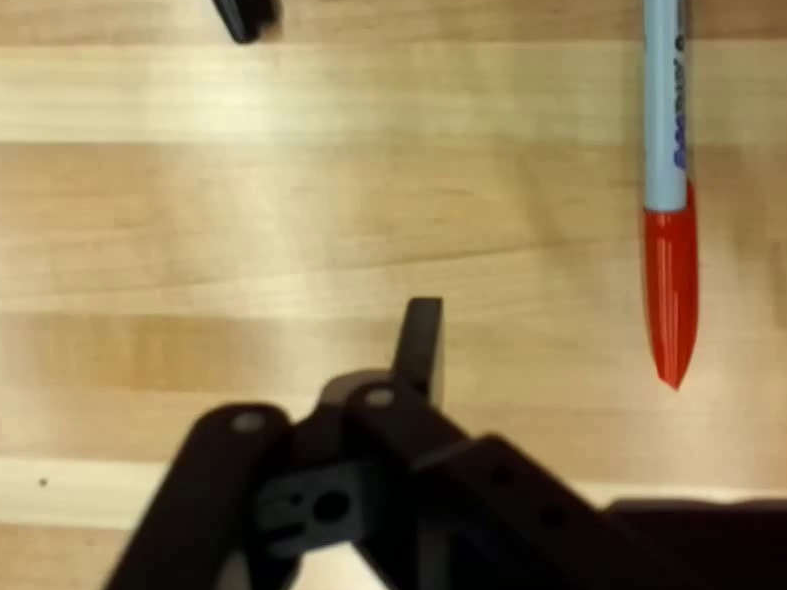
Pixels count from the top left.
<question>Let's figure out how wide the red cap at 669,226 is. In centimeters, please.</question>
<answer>1.3 cm.</answer>
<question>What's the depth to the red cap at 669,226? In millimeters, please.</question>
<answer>191 mm.</answer>
